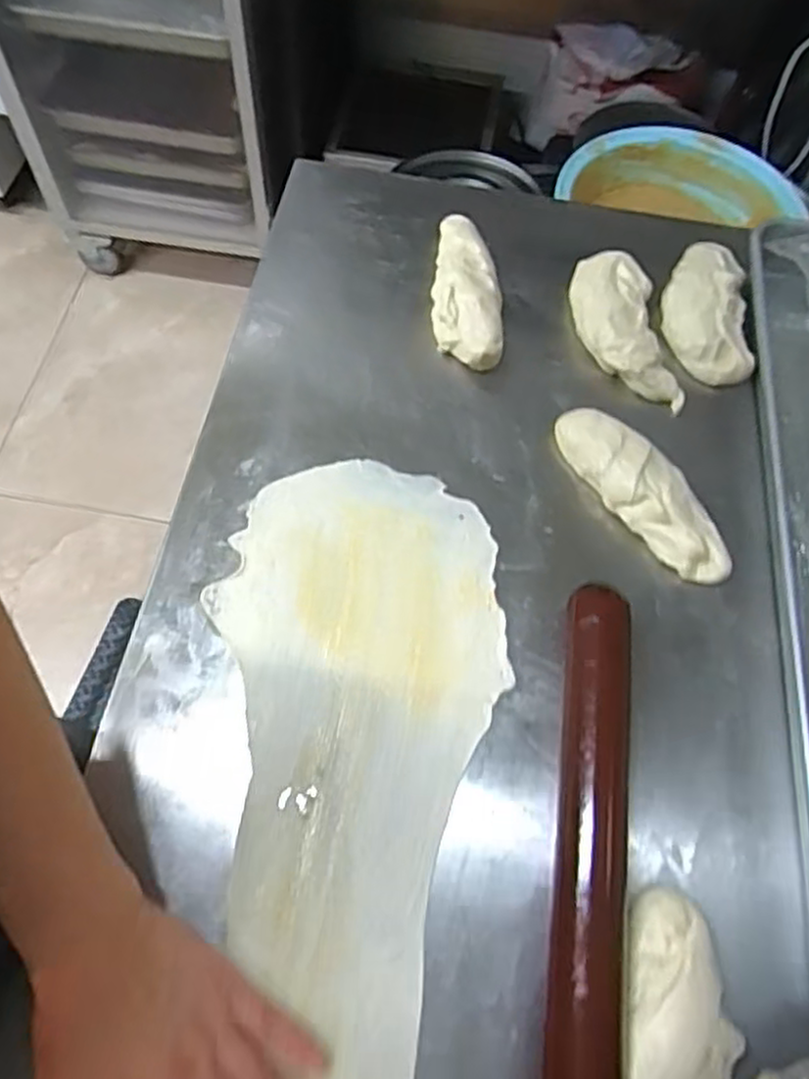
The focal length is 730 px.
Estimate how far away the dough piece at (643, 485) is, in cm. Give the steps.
Edge pixels: (566, 412), (729, 576)
True size ≈ 16.4 cm
Size in pixels = √((729 − 566)² + (576 − 412)²) = 231 px
Depth = focal length × true size ÷ size in pixels = 730 × 16.4 ÷ 231 = 51.8 cm
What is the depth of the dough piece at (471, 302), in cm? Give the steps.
Edge pixels: (461, 215), (469, 369)
True size ≈ 12.7 cm
Size in pixels = √((469 − 461)² + (369 − 215)²) = 154 px
Depth = focal length × true size ÷ size in pixels = 730 × 12.7 ÷ 154 = 60.2 cm
